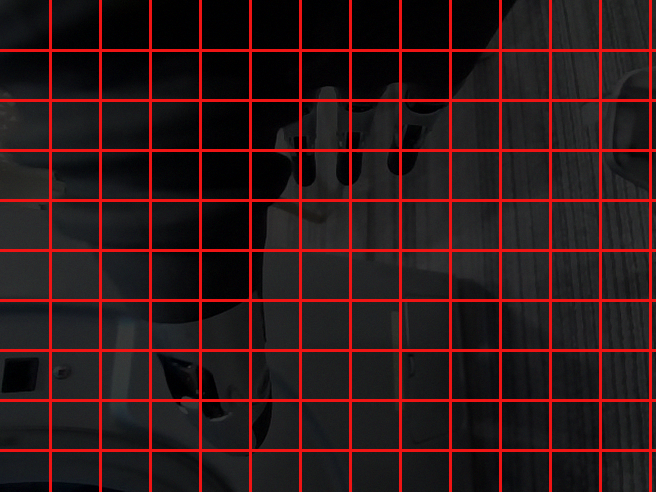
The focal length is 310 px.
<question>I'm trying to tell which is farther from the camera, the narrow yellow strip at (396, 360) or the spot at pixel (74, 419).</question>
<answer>the narrow yellow strip at (396, 360)</answer>
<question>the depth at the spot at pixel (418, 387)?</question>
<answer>12.8 in</answer>
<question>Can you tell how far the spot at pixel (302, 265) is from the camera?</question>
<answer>10.5 in</answer>
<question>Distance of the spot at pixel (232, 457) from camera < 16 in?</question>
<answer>yes</answer>
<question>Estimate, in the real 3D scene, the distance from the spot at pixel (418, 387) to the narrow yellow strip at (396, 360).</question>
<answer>1.8 in</answer>
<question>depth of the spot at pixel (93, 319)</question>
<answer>6.8 in</answer>
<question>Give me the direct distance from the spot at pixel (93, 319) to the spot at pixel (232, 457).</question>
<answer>4.8 in</answer>
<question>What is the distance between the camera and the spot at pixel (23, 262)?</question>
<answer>6.7 in</answer>
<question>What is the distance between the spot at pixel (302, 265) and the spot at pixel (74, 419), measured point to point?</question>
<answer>6.8 in</answer>
